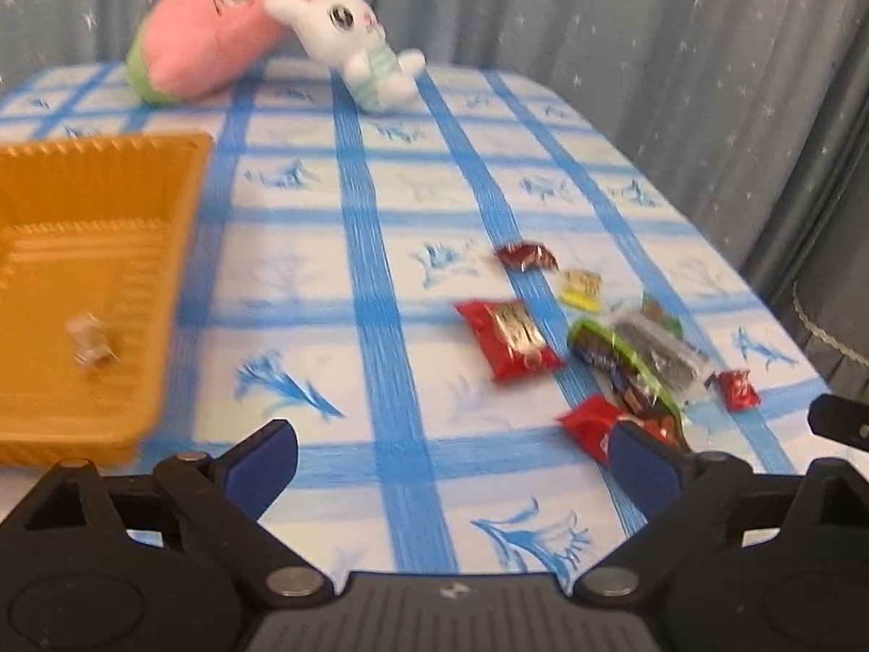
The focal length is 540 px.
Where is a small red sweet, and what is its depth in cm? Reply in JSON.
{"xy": [738, 389], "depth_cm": 32.3}
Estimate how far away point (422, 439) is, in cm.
27.5
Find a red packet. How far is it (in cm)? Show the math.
Position in the image: (507, 338)
Edges: (480, 350), (534, 321)
Size in pixels = sqrt((534 - 480)^2 + (350 - 321)^2) = 61 px
Physical size ≈ 3.7 cm
Depth = focal length * physical size / size in pixels = 540 * 3.7 / 61 = 32.8 cm
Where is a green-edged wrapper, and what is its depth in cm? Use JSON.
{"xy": [614, 366], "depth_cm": 30.5}
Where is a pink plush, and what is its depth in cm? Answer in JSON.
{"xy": [208, 33], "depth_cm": 48.1}
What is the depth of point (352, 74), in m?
0.536
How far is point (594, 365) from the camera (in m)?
0.314
